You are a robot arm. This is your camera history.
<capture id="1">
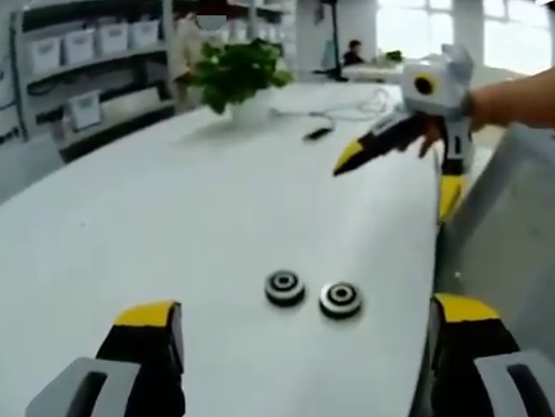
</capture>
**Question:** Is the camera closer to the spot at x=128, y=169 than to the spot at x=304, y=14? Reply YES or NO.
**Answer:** YES

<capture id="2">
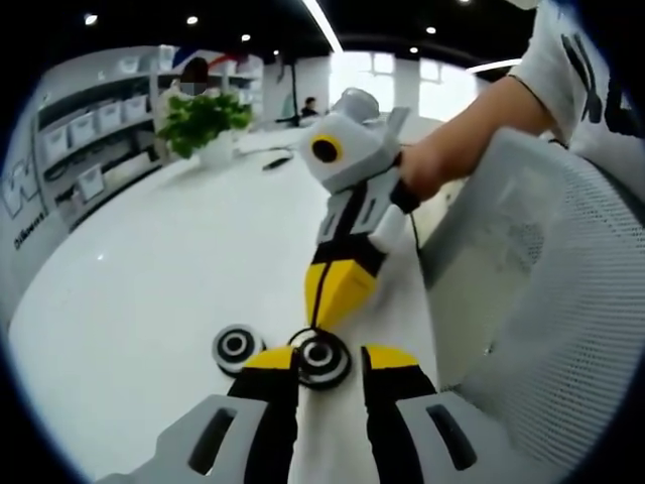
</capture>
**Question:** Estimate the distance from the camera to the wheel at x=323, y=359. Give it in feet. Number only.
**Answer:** 0.4

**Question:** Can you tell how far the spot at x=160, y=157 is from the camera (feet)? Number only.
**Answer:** 5.4

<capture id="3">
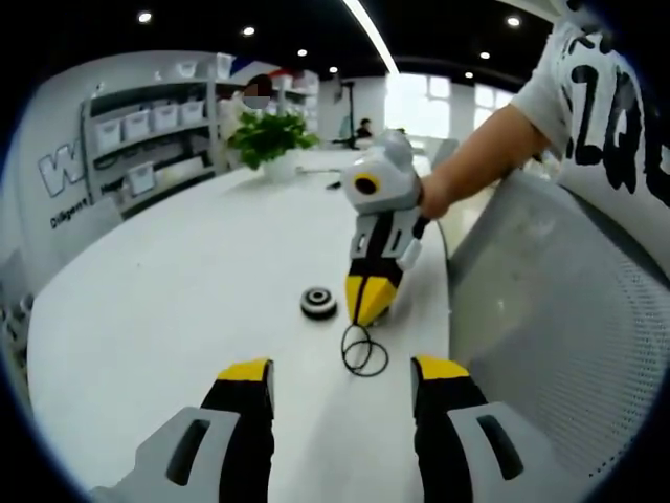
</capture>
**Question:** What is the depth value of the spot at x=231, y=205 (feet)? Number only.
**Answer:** 2.1

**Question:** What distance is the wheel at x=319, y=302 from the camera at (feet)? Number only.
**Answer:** 0.8

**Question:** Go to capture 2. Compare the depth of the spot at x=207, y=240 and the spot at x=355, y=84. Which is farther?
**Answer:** spot at x=355, y=84

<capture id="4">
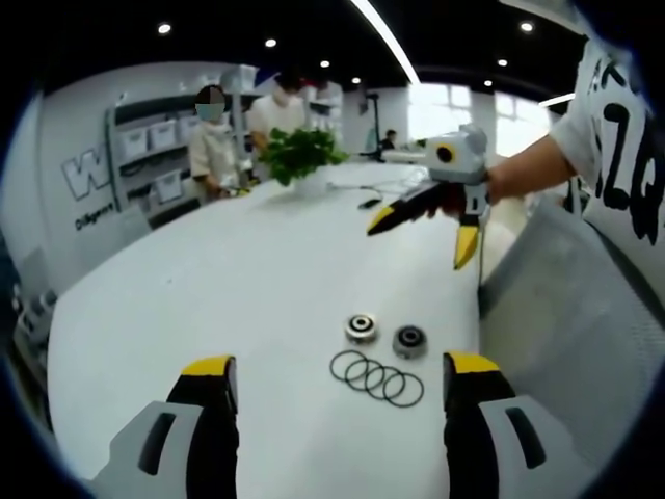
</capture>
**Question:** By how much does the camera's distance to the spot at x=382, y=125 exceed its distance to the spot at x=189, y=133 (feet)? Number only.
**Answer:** 8.3

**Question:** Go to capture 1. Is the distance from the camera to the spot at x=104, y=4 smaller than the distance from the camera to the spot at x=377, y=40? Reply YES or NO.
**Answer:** YES

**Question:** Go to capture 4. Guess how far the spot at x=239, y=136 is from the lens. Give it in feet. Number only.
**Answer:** 6.8

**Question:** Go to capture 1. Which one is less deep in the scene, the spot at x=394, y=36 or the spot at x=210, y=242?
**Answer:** spot at x=210, y=242

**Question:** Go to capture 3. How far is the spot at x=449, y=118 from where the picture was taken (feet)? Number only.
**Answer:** 11.2

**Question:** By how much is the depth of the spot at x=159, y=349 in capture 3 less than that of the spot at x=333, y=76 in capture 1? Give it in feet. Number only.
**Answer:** 5.8

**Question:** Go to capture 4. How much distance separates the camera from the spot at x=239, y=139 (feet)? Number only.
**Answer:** 6.8

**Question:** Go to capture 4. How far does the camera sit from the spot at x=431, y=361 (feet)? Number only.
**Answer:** 0.7

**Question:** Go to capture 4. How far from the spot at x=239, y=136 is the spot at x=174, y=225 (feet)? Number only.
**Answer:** 5.9

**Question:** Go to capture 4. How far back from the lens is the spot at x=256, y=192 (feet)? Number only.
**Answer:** 3.6

